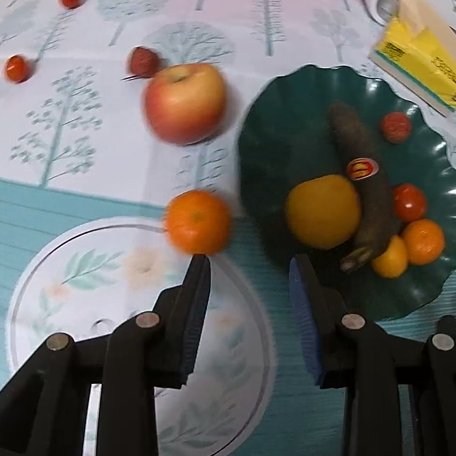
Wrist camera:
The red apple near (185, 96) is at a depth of 20 cm.
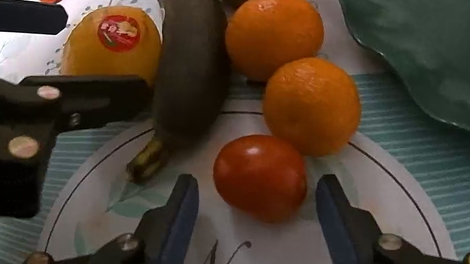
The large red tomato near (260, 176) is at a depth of 11 cm.
